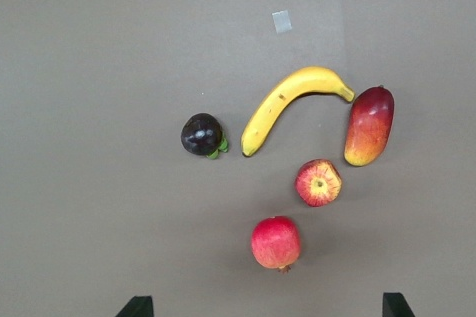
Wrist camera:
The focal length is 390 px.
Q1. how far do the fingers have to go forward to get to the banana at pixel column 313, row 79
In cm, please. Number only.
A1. 41.6

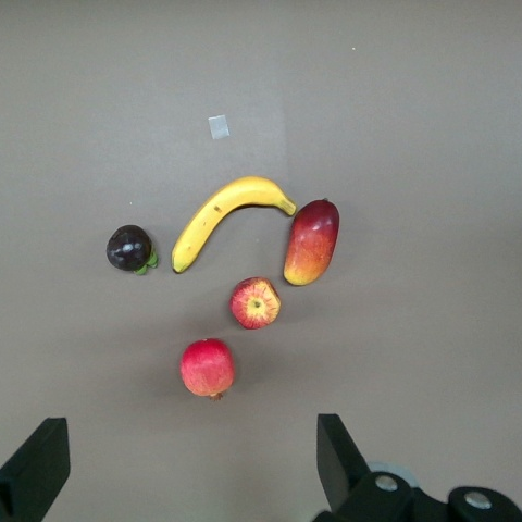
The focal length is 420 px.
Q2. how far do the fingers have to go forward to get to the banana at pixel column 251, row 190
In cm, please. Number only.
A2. 41.5

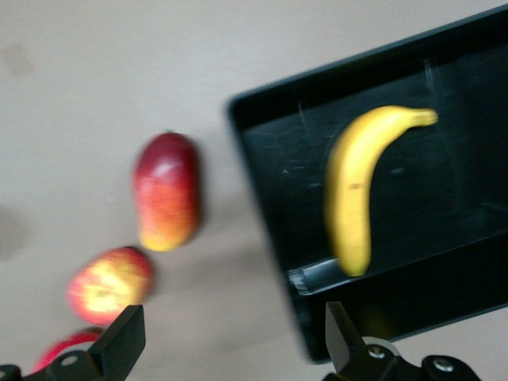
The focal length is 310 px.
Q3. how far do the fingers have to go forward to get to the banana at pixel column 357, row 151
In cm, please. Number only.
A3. 14.4

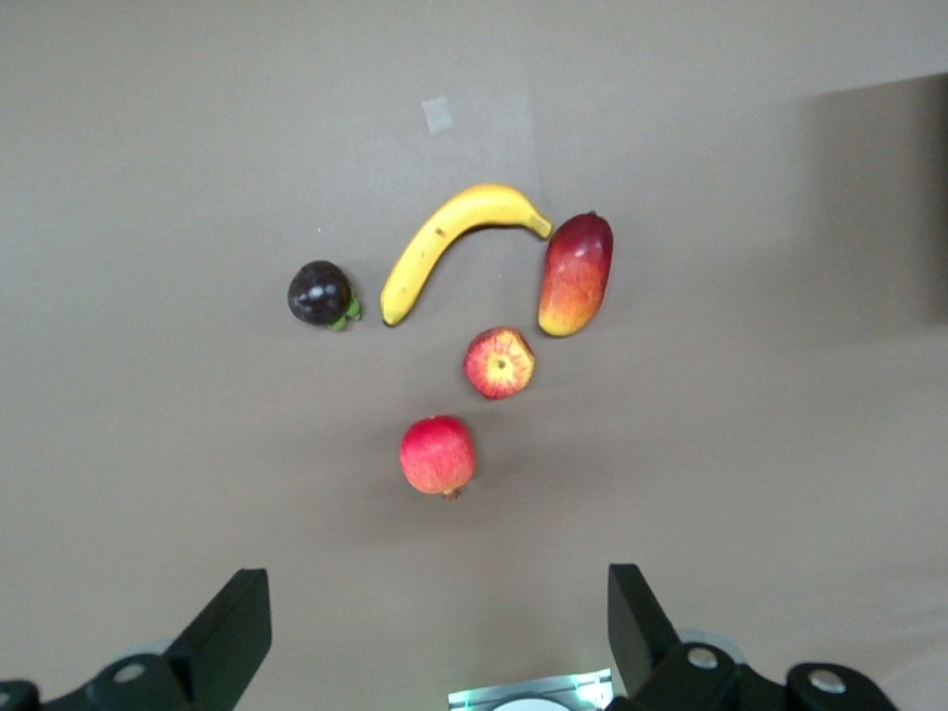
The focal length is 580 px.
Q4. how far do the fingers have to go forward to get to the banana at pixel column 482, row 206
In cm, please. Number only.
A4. 39.7

